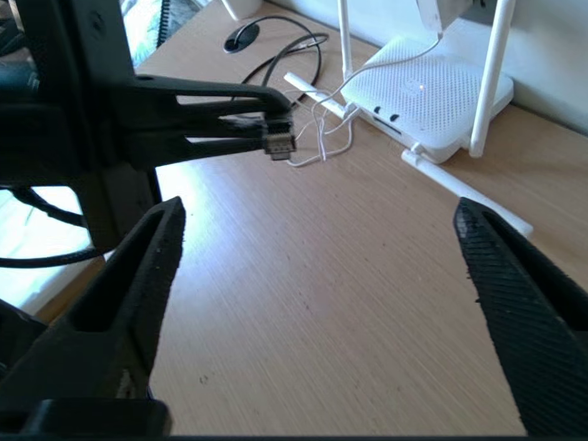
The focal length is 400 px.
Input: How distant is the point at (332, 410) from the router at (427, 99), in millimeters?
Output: 347 millimeters
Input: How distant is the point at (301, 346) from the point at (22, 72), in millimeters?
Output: 346 millimeters
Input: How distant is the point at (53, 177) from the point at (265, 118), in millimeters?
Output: 96 millimeters
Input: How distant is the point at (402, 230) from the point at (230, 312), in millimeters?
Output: 222 millimeters
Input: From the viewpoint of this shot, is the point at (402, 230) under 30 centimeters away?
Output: no
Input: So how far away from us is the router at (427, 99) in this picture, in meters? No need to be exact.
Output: 0.46 meters
